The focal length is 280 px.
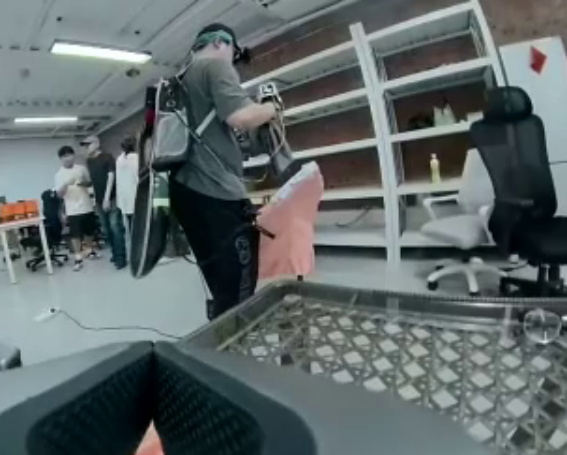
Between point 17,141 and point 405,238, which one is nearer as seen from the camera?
point 405,238

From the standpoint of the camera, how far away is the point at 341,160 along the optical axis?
2850 mm

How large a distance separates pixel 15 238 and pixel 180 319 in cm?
288.1

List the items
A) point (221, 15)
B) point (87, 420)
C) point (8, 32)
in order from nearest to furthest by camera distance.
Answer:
point (87, 420) < point (8, 32) < point (221, 15)

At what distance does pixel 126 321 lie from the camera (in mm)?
1732

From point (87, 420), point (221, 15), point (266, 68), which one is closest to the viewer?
point (87, 420)

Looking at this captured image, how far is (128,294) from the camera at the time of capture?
2116 millimetres

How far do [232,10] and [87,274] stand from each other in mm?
3293

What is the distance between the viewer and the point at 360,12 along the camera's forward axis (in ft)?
7.940

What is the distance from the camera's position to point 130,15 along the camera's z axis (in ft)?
6.871

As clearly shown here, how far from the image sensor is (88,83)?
302.7cm

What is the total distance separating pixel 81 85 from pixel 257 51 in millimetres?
2541

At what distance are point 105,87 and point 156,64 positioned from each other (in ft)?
3.084

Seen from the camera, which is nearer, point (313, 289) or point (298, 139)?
point (313, 289)

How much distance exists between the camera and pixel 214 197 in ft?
3.336

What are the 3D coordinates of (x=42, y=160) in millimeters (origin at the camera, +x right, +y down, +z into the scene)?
(-3915, -1112, 3462)

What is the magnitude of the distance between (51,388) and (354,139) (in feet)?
9.552

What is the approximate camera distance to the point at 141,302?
2017 mm

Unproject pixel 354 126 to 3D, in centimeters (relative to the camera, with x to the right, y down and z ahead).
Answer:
(69.6, -91.0, 271.6)

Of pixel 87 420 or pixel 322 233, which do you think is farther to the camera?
pixel 322 233

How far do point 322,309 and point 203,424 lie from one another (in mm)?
463

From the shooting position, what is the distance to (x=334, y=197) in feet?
8.951

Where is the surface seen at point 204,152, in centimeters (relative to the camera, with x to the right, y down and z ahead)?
(-26.8, -26.8, 97.4)
